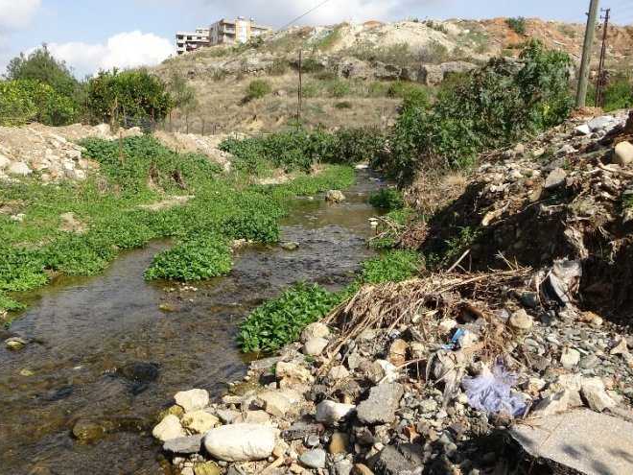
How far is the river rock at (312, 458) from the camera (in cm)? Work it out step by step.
Edge pixels: (298, 458), (326, 458)
Real span ~ 24.9 cm
Apparent span = 326 - 298 = 28 px
Focal length ~ 550 px
Depth = focal length * real span / apparent span = 550 * 24.9 / 28 = 489.1 cm
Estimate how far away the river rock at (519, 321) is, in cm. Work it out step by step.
Edge pixels: (507, 321), (534, 321)
Real span ~ 29.3 cm
Apparent span = 534 - 507 = 27 px
Depth = focal length * real span / apparent span = 550 * 29.3 / 27 = 596.9 cm
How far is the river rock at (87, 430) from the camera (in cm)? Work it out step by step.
Edge pixels: (70, 430), (103, 430)
Real span ~ 34.9 cm
Apparent span = 103 - 70 = 33 px
Depth = focal length * real span / apparent span = 550 * 34.9 / 33 = 581.7 cm
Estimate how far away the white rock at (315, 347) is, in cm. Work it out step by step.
Edge pixels: (302, 346), (326, 346)
Real span ~ 31.7 cm
Apparent span = 326 - 302 = 24 px
Depth = focal length * real span / apparent span = 550 * 31.7 / 24 = 726.5 cm
